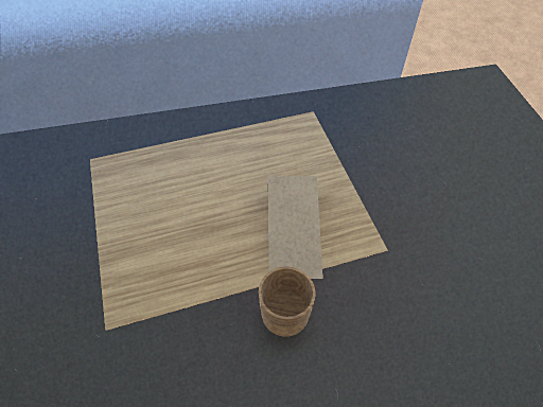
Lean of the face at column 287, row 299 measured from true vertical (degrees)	90
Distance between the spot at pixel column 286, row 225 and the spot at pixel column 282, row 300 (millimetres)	86
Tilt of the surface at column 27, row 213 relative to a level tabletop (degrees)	0
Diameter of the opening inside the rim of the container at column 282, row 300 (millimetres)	48
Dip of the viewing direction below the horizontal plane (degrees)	54
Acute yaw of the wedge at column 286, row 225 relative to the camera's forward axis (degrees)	1
